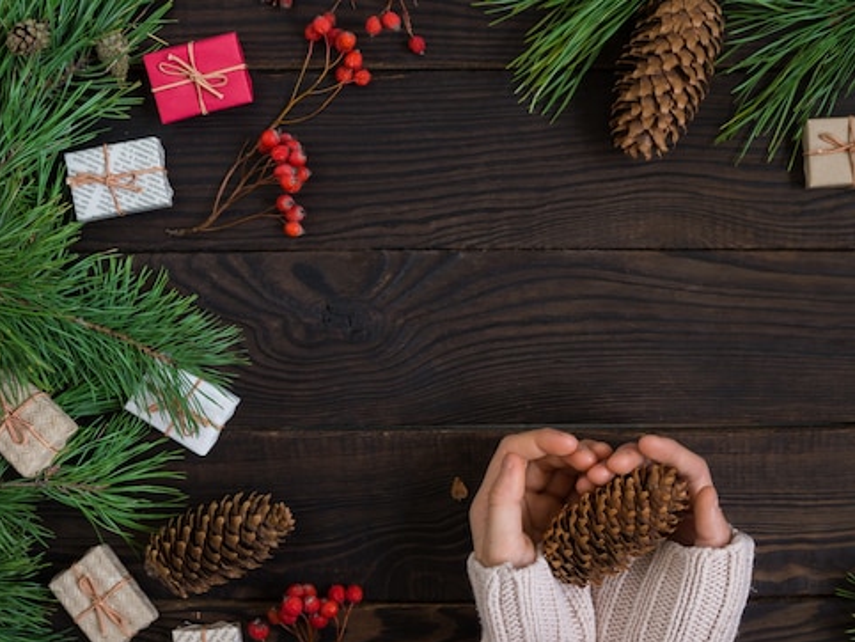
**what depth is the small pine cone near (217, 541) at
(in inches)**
42.7 in

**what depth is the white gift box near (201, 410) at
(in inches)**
43.7 in

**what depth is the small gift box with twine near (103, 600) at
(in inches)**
44.2 in

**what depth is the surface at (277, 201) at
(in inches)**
43.6 in

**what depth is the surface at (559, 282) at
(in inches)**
44.2 in

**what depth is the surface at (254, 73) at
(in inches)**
43.8 in

